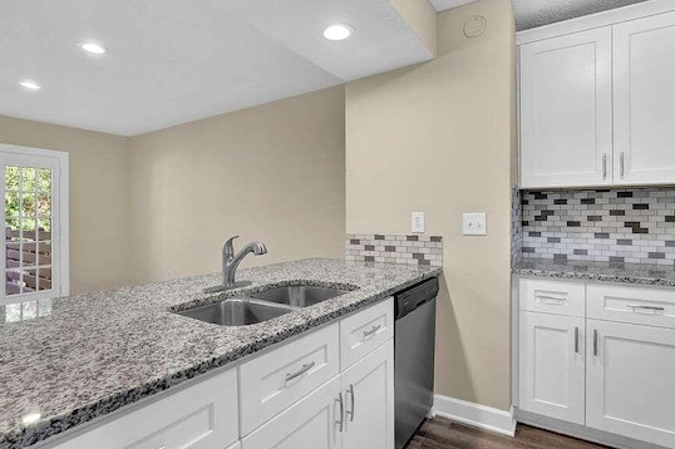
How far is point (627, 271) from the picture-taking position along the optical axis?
2120 millimetres

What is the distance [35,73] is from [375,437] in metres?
3.56

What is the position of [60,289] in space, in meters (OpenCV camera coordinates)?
(-3.40, 0.79, 4.59)

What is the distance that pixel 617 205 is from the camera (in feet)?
7.93

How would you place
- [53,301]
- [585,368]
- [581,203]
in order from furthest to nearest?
[581,203], [585,368], [53,301]

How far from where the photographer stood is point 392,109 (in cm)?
249

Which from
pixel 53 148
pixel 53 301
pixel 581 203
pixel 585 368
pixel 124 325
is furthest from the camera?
pixel 53 148

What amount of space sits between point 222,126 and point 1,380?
389cm

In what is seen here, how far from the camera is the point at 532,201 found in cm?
266

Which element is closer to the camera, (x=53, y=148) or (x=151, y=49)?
(x=151, y=49)

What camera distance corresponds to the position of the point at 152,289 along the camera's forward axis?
5.08ft

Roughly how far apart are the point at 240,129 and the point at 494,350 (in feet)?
10.6

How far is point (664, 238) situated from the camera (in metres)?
2.31

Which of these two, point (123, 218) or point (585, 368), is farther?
point (123, 218)

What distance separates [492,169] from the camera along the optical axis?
2.17 m

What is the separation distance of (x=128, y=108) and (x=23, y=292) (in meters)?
2.54

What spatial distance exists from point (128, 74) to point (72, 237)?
2.71m

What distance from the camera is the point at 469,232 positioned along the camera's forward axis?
2.24 m

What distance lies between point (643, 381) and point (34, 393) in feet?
7.90

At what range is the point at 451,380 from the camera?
7.55ft

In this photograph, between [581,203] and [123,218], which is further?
[123,218]

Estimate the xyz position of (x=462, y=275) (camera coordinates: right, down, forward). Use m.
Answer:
(0.72, 0.29, 2.28)

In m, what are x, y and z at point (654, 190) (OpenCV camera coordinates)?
(1.82, -0.20, 2.32)
